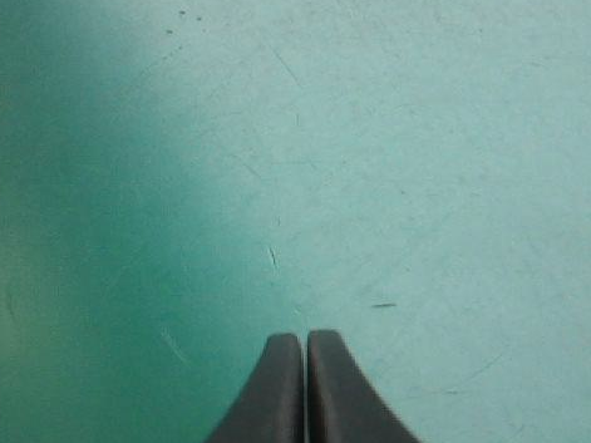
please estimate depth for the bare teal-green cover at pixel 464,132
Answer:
approximately 278 mm
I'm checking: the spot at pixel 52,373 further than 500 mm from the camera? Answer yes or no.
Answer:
no
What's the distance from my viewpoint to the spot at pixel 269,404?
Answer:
approximately 89 mm
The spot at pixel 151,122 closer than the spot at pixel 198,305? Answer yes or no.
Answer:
no
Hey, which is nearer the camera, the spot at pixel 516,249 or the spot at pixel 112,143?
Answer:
the spot at pixel 516,249
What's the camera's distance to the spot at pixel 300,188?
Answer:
approximately 274 mm
